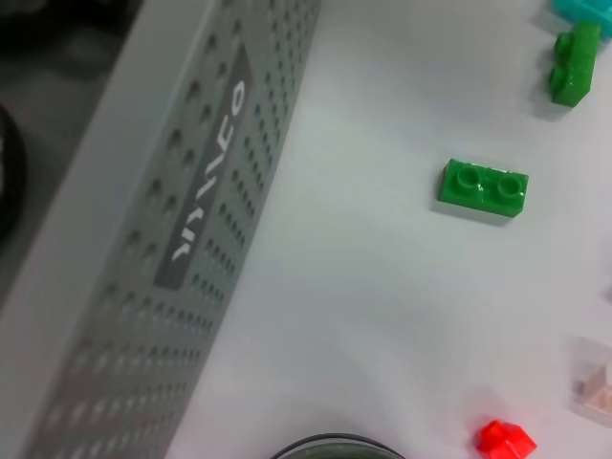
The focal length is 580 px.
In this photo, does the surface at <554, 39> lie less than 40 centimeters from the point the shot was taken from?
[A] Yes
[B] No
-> [A]
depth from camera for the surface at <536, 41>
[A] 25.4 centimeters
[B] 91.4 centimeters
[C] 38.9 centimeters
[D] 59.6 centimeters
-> [A]
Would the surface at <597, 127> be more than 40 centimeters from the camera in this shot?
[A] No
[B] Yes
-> [A]
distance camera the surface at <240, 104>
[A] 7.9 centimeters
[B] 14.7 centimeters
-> [B]
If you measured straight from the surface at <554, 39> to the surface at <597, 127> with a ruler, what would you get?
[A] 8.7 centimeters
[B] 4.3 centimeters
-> [B]
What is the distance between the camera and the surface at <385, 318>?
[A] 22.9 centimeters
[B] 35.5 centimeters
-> [A]
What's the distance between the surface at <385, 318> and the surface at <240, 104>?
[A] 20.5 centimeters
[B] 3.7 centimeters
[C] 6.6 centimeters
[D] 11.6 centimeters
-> [D]
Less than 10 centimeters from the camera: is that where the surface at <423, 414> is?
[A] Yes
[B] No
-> [B]
